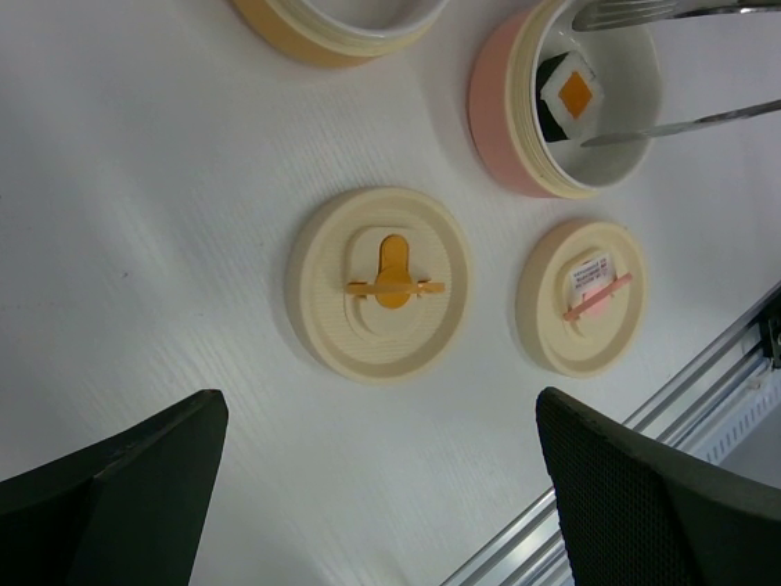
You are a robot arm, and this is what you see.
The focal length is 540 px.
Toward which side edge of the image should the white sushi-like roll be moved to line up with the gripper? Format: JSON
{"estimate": "left"}

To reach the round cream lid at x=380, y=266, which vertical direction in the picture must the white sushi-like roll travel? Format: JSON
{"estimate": "down"}

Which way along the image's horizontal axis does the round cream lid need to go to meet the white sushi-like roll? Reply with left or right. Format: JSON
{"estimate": "right"}

